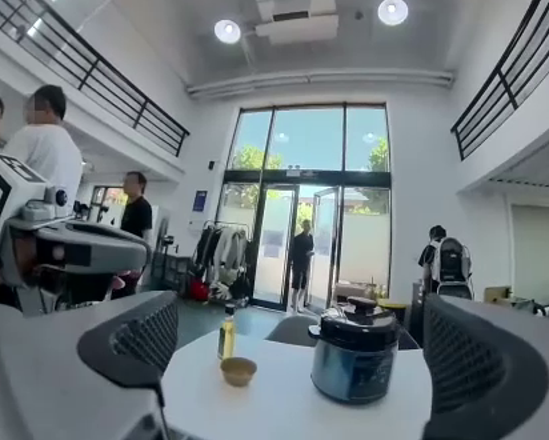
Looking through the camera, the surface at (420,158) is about 3.57 m away.
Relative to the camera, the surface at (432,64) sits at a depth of 3.32 m.
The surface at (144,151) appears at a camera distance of 4.25 m.
